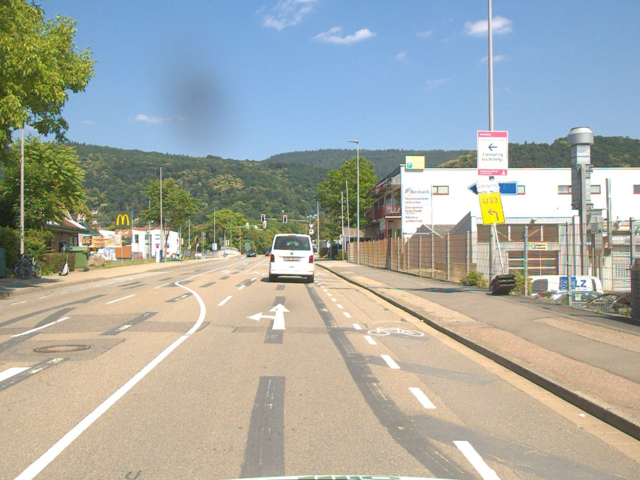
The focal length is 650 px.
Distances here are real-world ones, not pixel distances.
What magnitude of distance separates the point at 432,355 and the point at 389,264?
26.7 meters

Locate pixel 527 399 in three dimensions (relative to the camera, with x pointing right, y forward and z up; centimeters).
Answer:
(224, 703, -164)

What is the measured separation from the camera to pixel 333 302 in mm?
19056

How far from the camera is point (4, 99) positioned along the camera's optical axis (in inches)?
708

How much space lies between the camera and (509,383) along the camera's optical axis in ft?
25.6

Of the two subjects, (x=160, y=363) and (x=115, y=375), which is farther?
(x=160, y=363)

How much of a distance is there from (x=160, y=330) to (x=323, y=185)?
204 feet

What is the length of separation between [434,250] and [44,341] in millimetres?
17585

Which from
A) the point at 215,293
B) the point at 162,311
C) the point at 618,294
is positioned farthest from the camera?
the point at 215,293

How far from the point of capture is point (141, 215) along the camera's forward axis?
6920 cm

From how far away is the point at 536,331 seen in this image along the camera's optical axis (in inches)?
438

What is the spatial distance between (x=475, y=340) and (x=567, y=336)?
200 cm

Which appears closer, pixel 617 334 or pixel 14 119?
pixel 617 334

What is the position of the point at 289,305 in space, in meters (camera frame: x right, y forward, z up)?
(-0.83, 17.62, -1.71)

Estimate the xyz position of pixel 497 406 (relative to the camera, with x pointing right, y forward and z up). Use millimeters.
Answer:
(1786, 6540, -1597)

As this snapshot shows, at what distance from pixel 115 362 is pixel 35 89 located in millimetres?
14417

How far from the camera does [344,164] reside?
74.1 meters

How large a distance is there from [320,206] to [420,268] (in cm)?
4471

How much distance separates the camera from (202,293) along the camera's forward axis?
72.0ft

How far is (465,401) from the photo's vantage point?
681 cm

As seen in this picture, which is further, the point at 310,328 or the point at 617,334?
the point at 310,328

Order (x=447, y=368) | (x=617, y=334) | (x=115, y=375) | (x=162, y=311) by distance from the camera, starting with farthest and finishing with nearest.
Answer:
(x=162, y=311) → (x=617, y=334) → (x=447, y=368) → (x=115, y=375)

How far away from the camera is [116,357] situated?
29.9 ft
